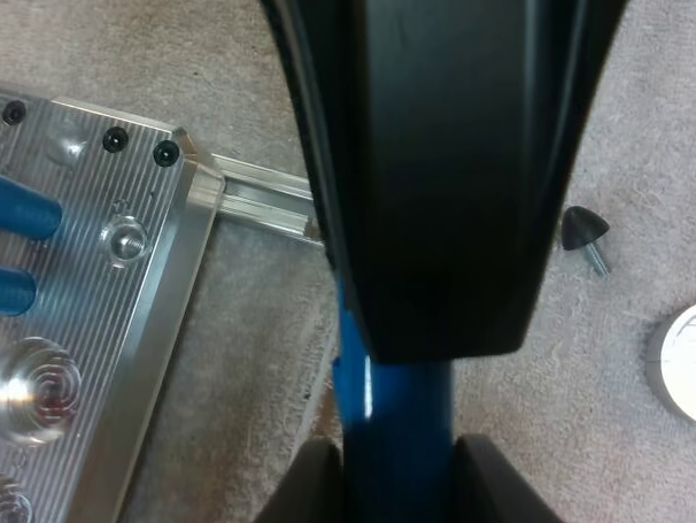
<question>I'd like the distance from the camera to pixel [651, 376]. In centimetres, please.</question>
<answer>28 cm</answer>
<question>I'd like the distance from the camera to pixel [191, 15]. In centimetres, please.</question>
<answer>35 cm</answer>
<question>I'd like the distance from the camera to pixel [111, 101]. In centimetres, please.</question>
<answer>35 cm</answer>
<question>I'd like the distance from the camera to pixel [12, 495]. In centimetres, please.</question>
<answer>26 cm</answer>
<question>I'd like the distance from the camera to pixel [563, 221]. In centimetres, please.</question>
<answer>29 cm</answer>
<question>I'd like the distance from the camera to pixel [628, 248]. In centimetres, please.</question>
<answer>29 cm</answer>
